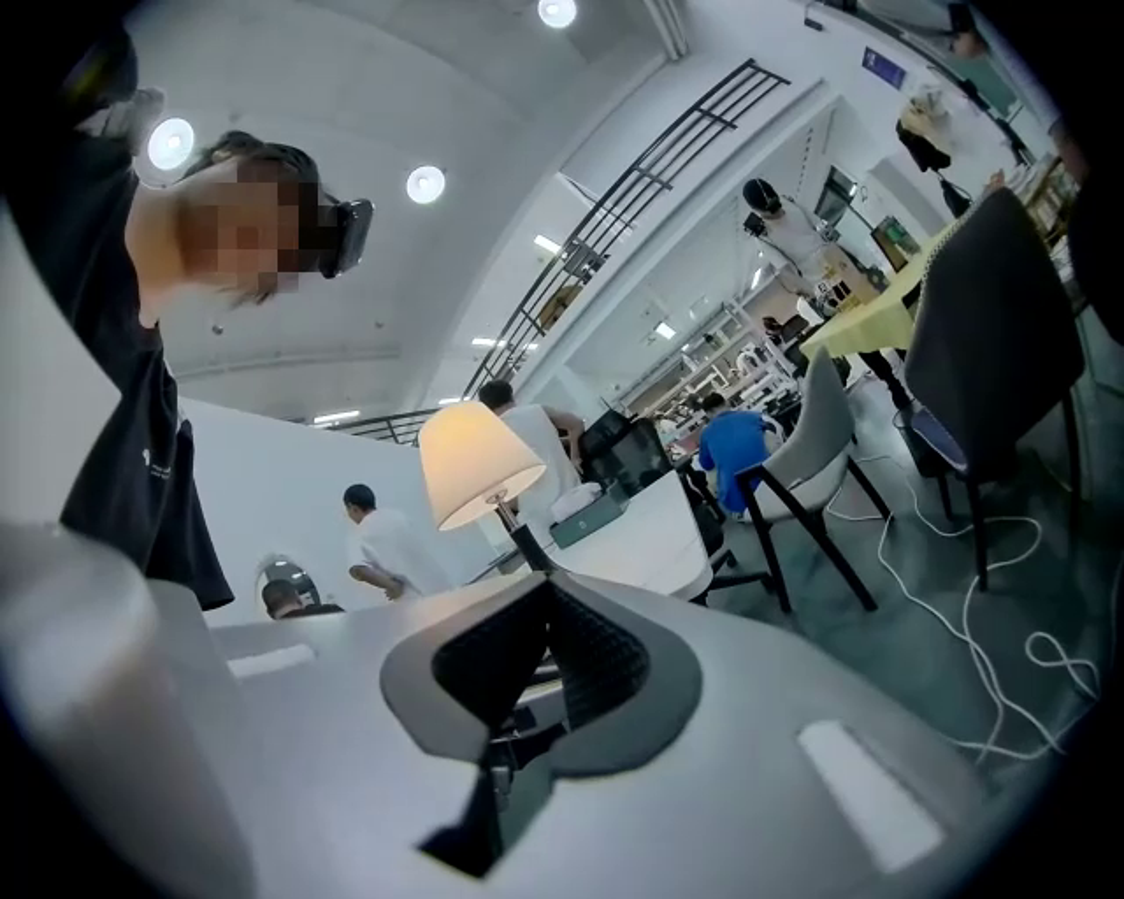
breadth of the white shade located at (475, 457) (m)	0.15
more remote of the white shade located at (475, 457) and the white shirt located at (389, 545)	white shirt
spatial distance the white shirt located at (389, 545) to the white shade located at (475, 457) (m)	1.11
